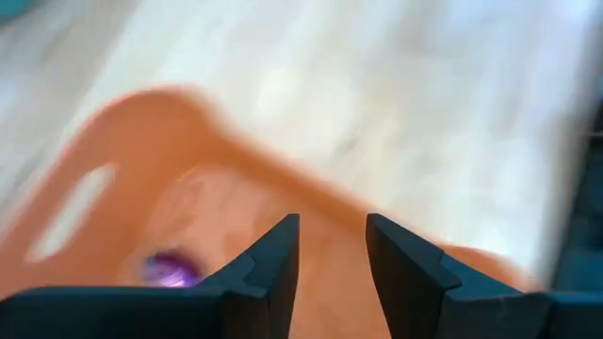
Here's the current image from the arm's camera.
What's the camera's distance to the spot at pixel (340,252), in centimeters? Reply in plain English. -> Maybe 27.7 cm.
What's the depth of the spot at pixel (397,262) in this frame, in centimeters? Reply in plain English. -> Approximately 7.9 cm.
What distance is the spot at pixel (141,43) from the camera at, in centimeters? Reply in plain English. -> Approximately 28.2 cm.
